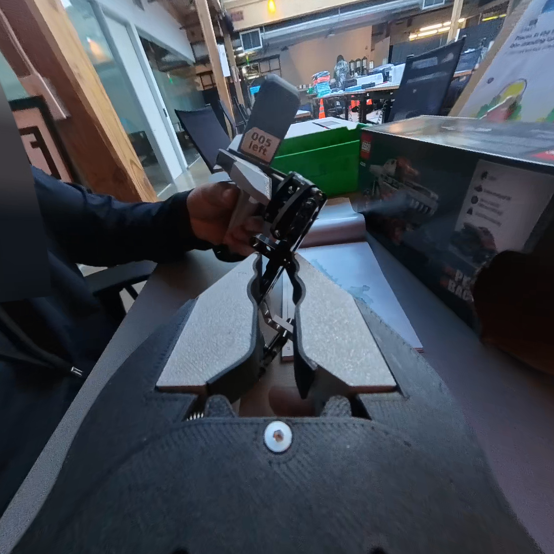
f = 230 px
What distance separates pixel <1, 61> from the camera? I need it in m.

I'd estimate 2.44 m.

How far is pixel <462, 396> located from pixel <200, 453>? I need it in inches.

About 8 in.

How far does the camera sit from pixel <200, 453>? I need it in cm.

Its depth is about 5 cm.

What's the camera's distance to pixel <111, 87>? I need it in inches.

About 140 in from the camera.

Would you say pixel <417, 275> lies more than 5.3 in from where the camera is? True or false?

True.

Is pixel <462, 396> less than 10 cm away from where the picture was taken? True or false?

False.

